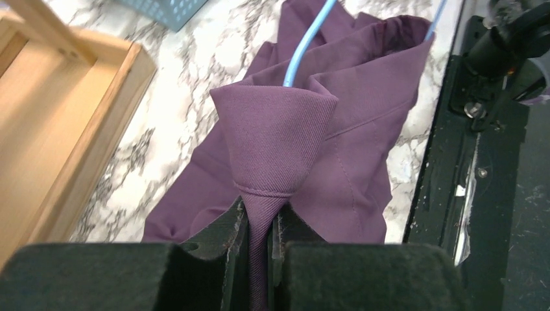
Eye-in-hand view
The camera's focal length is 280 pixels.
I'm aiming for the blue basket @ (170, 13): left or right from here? left
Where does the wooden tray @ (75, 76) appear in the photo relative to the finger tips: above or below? Above.
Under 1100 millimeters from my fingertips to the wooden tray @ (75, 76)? Yes.
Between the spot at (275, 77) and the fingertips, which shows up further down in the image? The fingertips.
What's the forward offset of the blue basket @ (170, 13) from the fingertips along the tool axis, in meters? 0.369
